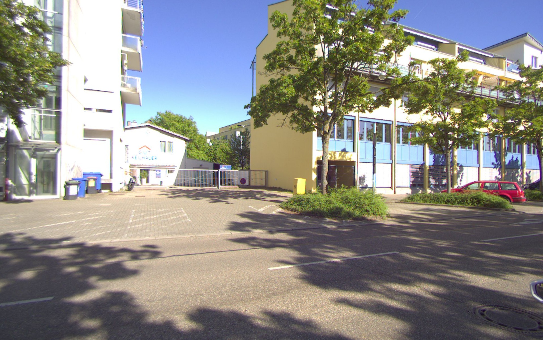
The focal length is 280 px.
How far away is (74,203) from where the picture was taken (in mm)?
12319

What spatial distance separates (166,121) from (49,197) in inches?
1380

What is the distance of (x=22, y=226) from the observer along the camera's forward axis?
26.3ft

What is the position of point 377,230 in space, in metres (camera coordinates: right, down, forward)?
(3.19, 1.71, 8.51)

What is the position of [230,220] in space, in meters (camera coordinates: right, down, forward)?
(-1.48, 1.61, 9.60)

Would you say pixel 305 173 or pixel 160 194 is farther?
pixel 305 173

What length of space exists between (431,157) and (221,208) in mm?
22252

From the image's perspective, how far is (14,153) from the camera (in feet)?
45.2

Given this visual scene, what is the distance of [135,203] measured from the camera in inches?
502

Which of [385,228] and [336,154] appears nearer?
[385,228]

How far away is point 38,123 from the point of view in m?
16.9

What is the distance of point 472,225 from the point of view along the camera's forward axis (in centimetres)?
948

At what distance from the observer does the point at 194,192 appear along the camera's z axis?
60.6 ft

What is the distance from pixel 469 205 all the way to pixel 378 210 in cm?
743

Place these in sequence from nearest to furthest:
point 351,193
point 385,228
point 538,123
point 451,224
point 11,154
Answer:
point 385,228, point 451,224, point 351,193, point 11,154, point 538,123

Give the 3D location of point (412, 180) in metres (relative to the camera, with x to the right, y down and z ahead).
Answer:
(12.51, 0.73, 25.04)

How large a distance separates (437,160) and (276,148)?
15.3 m

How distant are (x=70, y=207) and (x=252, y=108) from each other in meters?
8.59

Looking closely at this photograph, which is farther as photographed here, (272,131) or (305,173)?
(272,131)

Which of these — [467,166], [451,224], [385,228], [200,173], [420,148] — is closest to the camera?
[385,228]

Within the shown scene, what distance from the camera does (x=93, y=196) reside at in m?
14.8

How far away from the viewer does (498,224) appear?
9581 mm

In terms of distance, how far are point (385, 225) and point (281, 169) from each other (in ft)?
51.9
